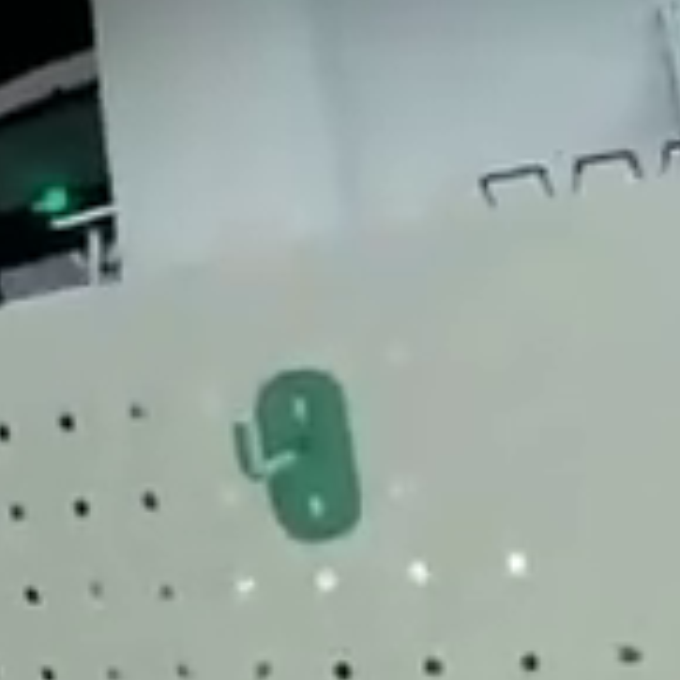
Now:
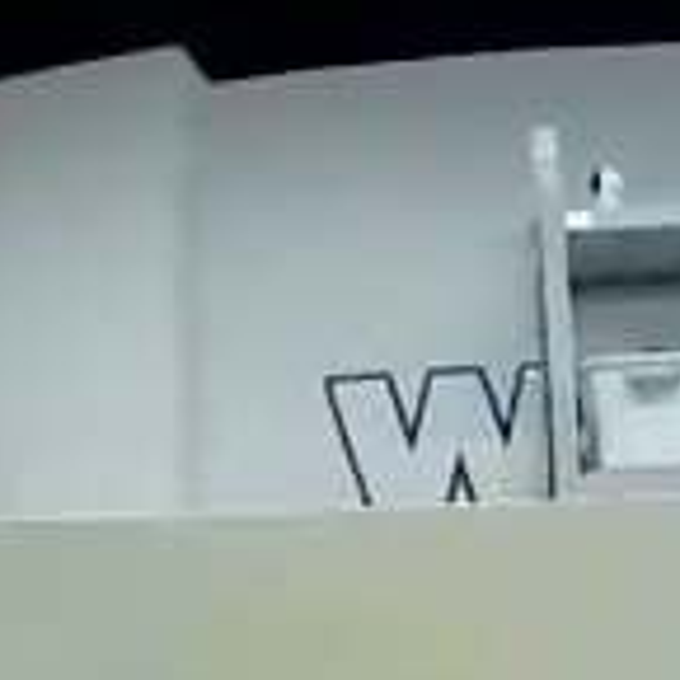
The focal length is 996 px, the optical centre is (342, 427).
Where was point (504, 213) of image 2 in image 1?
[624, 4]
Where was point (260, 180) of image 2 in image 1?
[387, 1]
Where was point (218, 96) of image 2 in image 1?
out of view
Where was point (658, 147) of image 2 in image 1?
out of view
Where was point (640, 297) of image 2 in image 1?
out of view
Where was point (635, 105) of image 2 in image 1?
out of view
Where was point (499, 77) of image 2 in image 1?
out of view
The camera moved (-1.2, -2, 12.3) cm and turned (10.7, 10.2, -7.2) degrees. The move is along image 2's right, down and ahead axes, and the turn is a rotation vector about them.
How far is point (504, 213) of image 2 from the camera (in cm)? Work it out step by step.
In image 1: (624, 4)
Lens distortion: too large to triangulate
Estimated depth ≈ 269.1 cm
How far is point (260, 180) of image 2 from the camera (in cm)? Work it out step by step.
In image 1: (387, 1)
Lens distortion: too large to triangulate
Estimated depth ≈ 283.7 cm
